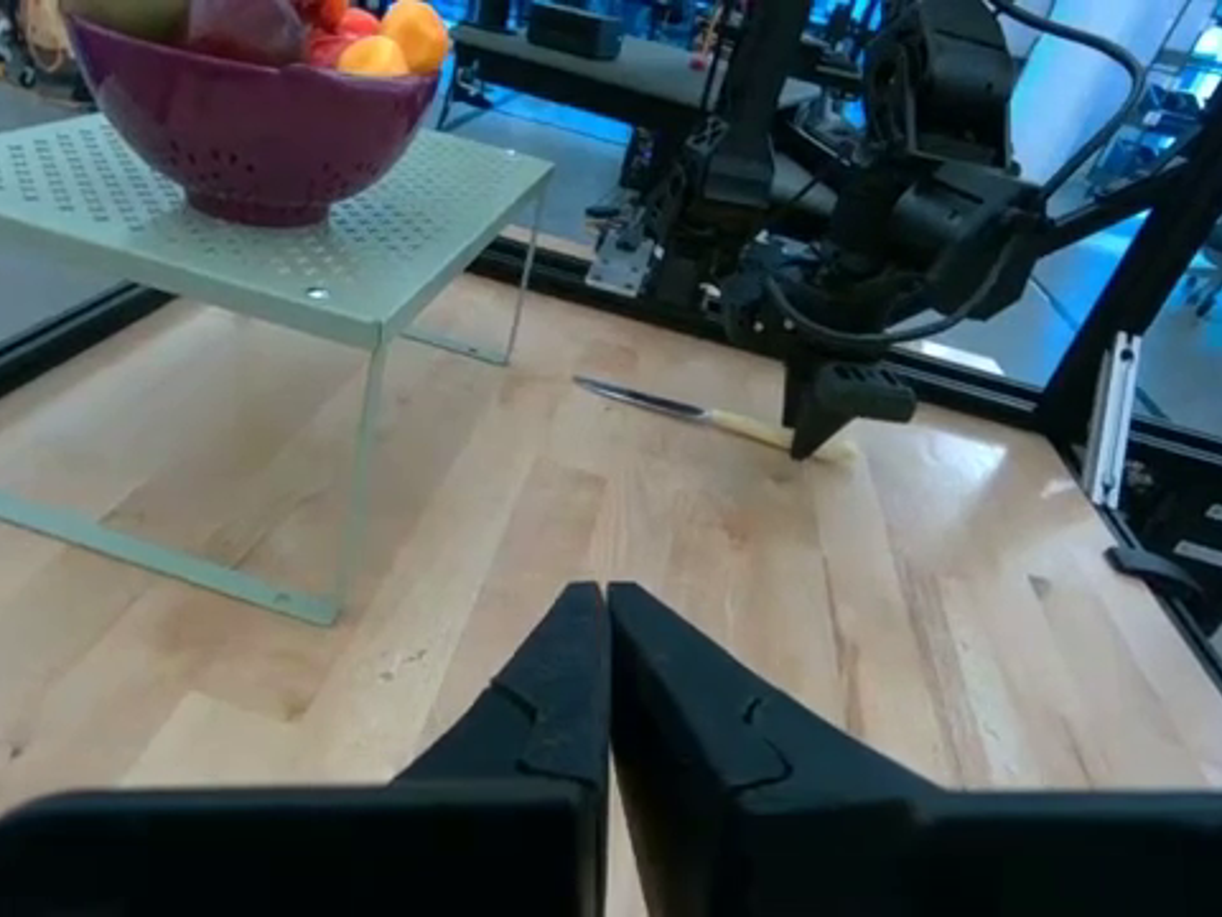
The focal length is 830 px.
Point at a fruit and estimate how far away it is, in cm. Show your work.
Location: (375, 59)
Edge pixels: (339, 56), (403, 56)
Size in the image = 403 - 339 = 64 px
Actual size ≈ 2.5 cm
Depth = focal length · actual size / size in the image = 830 · 2.5 / 64 = 32.4 cm
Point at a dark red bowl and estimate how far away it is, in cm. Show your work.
Location: (268, 138)
Edge pixels: (103, 110), (399, 160)
Size in the image = √((399 - 103)² + (160 - 110)²) = 300 px
Actual size ≈ 11.4 cm
Depth = focal length · actual size / size in the image = 830 · 11.4 / 300 = 31.5 cm
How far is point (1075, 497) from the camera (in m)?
0.65
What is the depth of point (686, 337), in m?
0.75
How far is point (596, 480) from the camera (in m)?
0.52
